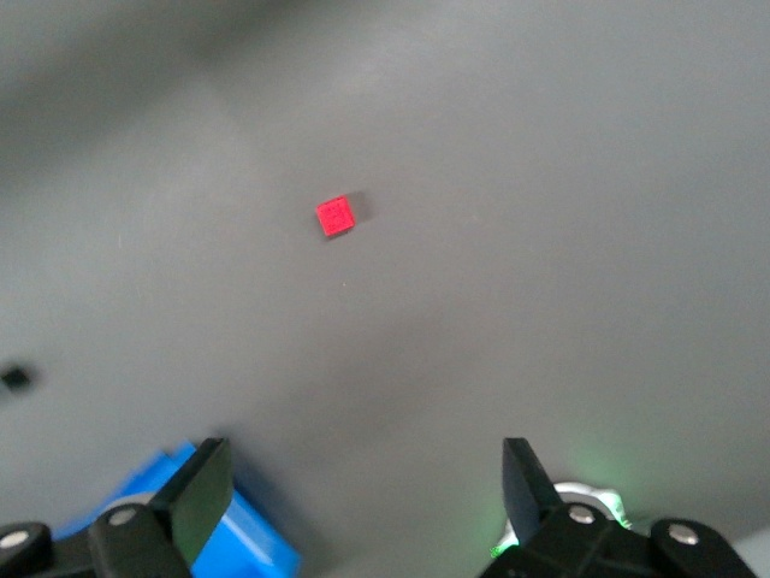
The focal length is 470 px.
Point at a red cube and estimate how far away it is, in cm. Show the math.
Pixel: (335, 213)
Endpoints: (329, 200), (342, 231)
Size in the image = sqrt((342 - 329)^2 + (231 - 200)^2) = 34 px
Actual size: about 4.0 cm
Distance from the camera = focal length * actual size / size in the image = 470 * 4.0 / 34 = 55.3 cm
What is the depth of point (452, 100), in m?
0.557
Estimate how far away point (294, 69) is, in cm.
54.2
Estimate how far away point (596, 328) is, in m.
0.648
